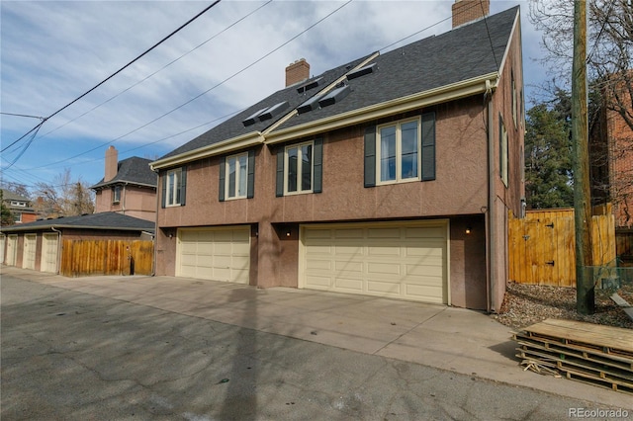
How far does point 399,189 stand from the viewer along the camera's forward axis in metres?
8.82

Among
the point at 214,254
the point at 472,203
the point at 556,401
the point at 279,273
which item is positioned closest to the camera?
the point at 556,401

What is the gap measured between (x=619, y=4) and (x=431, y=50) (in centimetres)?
498

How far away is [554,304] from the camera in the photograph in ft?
24.6

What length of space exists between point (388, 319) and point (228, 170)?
8.53 m

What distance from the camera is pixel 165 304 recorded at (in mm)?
8984

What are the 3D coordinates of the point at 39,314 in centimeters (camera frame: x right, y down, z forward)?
(-637, 239, 800)

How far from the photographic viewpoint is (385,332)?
6.21 meters

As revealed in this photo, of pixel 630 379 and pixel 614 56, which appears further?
pixel 614 56

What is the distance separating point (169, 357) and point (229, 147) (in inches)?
350

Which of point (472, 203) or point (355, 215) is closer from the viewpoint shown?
point (472, 203)

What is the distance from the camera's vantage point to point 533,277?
9609mm

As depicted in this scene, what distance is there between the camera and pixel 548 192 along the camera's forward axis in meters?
23.0

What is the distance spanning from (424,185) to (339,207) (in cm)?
252

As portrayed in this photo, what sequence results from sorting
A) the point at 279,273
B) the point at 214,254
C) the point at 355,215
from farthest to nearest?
the point at 214,254 > the point at 279,273 > the point at 355,215

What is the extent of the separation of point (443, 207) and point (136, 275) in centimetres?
1446

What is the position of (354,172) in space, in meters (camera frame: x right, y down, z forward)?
(1.06, -1.06, 9.70)

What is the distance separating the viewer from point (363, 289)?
10.1 metres

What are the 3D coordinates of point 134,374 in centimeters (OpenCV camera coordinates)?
(-231, 207, 441)

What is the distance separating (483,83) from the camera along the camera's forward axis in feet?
24.8

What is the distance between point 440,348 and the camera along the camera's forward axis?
5320mm

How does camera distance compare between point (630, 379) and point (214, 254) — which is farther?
point (214, 254)

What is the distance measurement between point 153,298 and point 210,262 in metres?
4.34
